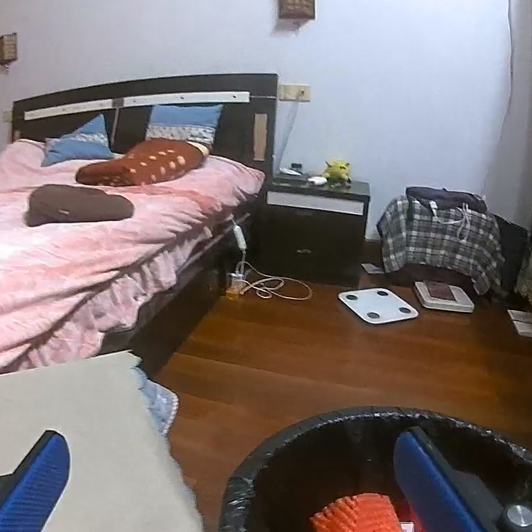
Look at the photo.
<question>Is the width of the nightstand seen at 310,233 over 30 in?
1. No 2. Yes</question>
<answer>1.</answer>
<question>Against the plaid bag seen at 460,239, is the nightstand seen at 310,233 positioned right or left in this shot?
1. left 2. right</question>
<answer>1.</answer>
